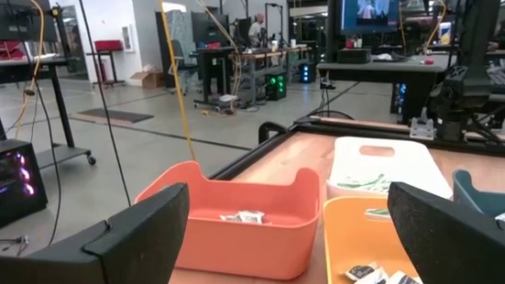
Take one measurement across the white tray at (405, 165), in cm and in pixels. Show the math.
Physical span: about 14.5 cm
Opposite edges: (333, 167), (437, 167)
Span in the image = 437 - 333 = 104 px
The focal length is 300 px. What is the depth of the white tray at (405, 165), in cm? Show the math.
Depth = focal length * physical span / span in the image = 300 * 14.5 / 104 = 41.8 cm
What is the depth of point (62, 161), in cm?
230.5
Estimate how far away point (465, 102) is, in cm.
61.1
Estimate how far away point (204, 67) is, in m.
3.677
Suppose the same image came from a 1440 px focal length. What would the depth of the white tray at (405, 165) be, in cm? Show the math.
Depth = focal length * physical span / span in the image = 1440 * 14.5 / 104 = 200.8 cm
